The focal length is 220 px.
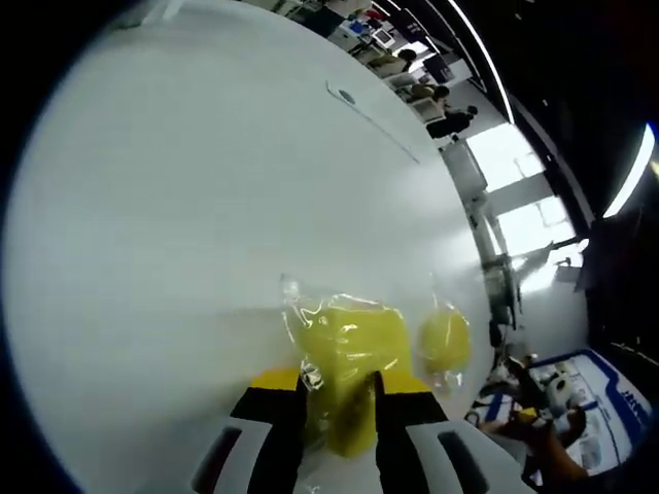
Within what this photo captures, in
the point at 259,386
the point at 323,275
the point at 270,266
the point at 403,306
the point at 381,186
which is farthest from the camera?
the point at 381,186

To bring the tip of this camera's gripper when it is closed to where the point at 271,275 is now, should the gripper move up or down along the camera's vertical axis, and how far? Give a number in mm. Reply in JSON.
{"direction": "up", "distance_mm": 46}

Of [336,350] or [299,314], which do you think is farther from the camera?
[299,314]

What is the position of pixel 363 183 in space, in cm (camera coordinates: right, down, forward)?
(2.6, -9.7, 23.8)

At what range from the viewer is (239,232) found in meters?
0.123

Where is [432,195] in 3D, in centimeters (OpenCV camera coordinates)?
(20.7, -16.4, 44.2)

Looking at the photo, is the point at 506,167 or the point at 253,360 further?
the point at 506,167

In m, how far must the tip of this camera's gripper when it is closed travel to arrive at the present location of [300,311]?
0.035

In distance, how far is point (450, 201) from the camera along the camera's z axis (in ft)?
1.885

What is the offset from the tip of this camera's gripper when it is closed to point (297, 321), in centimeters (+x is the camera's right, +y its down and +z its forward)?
(-2.6, -1.6, 1.1)

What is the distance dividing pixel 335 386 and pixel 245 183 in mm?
138

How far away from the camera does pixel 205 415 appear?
77mm

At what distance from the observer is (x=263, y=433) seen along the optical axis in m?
0.052

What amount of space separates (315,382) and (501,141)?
5483mm

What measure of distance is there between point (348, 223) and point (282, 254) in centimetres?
7.9

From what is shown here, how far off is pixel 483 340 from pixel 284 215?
61.0 cm

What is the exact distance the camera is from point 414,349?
0.733 feet

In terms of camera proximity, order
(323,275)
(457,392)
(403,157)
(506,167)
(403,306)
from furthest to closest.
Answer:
1. (506,167)
2. (403,157)
3. (457,392)
4. (403,306)
5. (323,275)

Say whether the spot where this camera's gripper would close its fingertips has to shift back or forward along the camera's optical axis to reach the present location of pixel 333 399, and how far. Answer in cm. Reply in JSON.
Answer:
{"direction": "back", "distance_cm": 2.8}

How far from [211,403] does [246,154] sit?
16.6 cm

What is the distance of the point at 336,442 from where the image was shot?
93 millimetres

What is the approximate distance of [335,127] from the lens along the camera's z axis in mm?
235

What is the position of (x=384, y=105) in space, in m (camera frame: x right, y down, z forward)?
(0.112, -0.421, 0.442)

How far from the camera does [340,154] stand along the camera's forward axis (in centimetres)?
22.2

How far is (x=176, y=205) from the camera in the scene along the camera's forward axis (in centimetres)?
9.6

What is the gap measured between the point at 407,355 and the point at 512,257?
0.960m

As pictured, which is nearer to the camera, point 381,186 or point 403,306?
point 403,306
